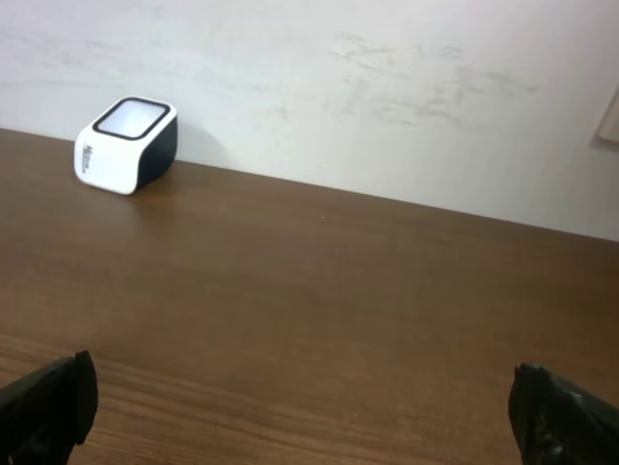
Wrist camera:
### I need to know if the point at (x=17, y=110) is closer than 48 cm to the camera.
No.

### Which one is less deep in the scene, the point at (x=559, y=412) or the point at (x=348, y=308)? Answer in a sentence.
Of the point at (x=559, y=412) and the point at (x=348, y=308), the camera is closer to the point at (x=559, y=412).

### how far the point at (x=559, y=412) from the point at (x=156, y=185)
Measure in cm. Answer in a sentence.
The point at (x=559, y=412) and the point at (x=156, y=185) are 53.9 cm apart.

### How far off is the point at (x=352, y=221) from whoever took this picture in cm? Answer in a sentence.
The point at (x=352, y=221) lies at roughly 54.7 cm from the camera.

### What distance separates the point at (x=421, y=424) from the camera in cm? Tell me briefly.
The camera depth at the point at (x=421, y=424) is 29.5 cm.

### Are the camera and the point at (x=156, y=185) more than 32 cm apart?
Yes.

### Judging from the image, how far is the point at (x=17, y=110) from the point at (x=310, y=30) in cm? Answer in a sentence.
The direct distance between the point at (x=17, y=110) and the point at (x=310, y=30) works out to 46.2 cm.

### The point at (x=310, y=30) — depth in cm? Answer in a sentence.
From the viewpoint of this photo, the point at (x=310, y=30) is 53.3 cm away.

